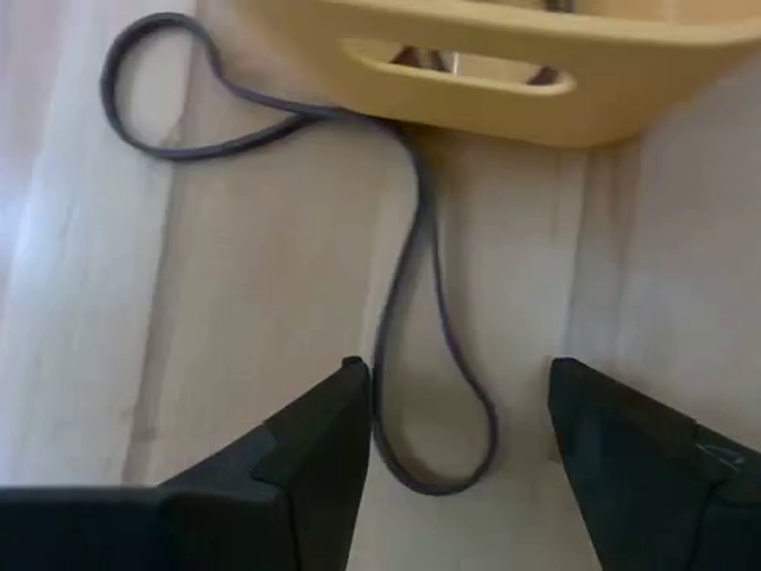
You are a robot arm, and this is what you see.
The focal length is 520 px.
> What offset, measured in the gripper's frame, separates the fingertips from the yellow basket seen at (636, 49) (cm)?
right: 1.5 / up: 6.1 / back: 3.4
